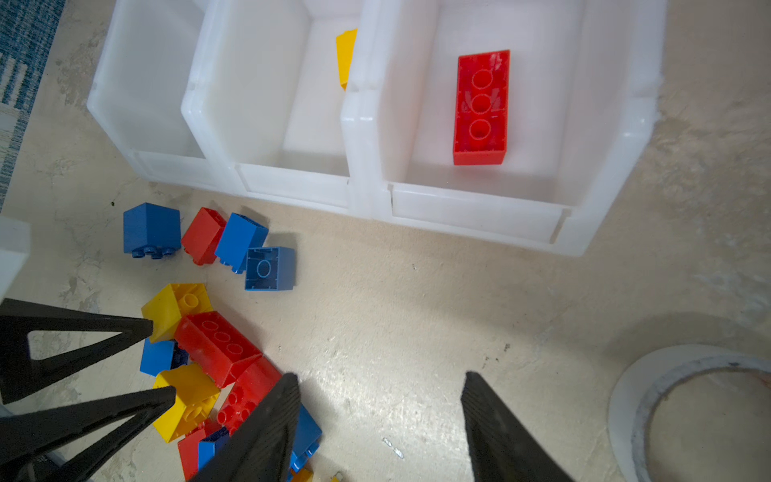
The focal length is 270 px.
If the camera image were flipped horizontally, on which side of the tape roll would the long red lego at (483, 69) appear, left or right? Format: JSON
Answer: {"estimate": "right"}
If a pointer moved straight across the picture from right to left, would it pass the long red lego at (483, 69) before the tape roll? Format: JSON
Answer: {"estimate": "no"}
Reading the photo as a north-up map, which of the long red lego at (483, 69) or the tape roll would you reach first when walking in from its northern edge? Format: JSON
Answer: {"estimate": "the long red lego"}
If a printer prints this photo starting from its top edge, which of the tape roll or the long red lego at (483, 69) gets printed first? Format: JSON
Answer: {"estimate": "the long red lego"}
